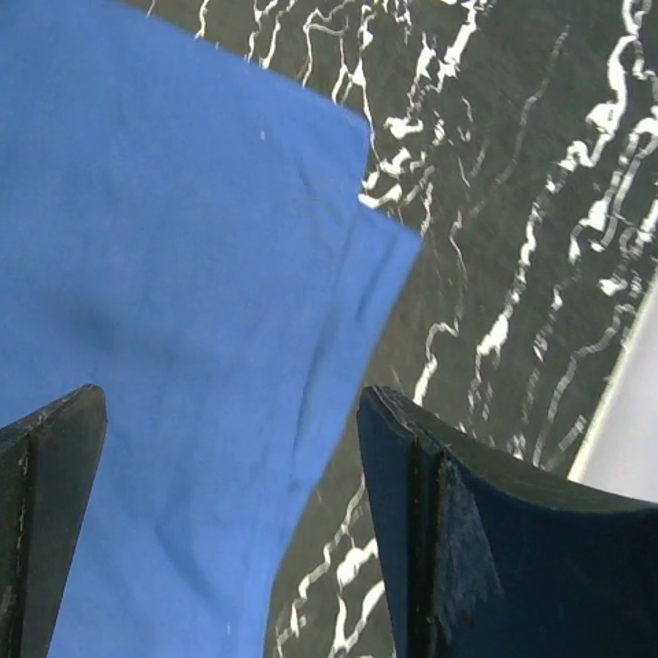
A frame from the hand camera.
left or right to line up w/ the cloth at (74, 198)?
left

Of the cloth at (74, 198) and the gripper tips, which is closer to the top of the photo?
the cloth at (74, 198)

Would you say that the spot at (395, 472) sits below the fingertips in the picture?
yes

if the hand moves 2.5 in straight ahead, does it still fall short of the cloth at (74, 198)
yes

